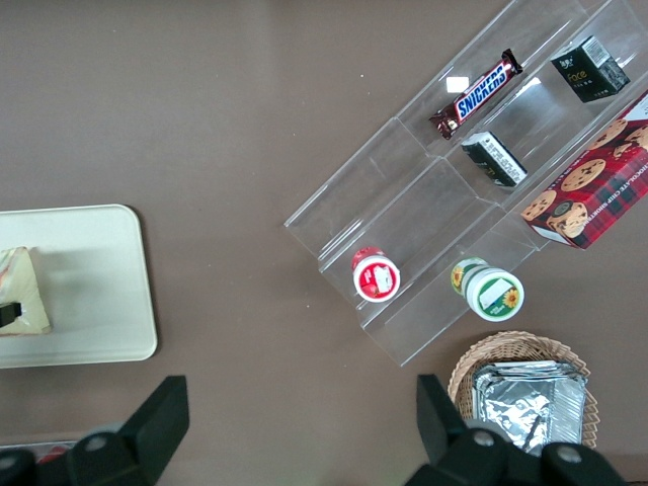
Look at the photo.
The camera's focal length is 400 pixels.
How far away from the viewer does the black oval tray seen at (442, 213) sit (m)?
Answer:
I can't answer that: there isn't a black oval tray in the photo.
What's the depth of point (205, 418) in this frame (m)?
Answer:
Depth: 0.675 meters.
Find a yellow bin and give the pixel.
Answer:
This photo doesn't show any yellow bin.
Does this frame include the tray? True or false?
Answer:
True.
